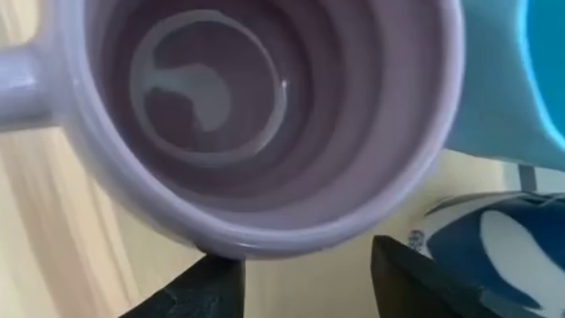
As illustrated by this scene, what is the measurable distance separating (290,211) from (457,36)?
2.10 inches

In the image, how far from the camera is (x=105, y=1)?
0.091 metres

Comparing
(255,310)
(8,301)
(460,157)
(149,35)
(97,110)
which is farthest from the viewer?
(8,301)

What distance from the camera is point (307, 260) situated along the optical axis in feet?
0.640

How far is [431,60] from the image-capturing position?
9.7 cm

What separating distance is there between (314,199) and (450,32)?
48mm

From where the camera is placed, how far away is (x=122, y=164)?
0.225ft

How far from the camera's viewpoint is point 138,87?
125mm

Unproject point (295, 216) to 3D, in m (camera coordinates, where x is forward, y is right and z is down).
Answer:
(0.095, 0.003, 0.013)

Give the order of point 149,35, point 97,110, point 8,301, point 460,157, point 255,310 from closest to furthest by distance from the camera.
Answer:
1. point 97,110
2. point 149,35
3. point 255,310
4. point 460,157
5. point 8,301

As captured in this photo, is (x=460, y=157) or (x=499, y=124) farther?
(x=460, y=157)

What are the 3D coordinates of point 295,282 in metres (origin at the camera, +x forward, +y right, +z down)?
(0.194, 0.006, 0.058)

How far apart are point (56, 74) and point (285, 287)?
0.148m

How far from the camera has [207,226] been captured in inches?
3.03

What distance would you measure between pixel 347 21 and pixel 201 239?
0.070 meters

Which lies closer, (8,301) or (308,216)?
(308,216)

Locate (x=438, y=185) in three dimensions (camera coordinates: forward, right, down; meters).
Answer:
(0.215, 0.080, 0.014)

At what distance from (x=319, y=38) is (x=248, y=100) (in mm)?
29

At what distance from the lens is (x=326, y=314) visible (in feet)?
0.654

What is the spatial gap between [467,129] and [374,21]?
65 millimetres

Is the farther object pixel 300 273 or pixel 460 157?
pixel 460 157

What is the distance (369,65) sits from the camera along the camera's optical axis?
0.112 metres

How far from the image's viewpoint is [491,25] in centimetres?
11.5
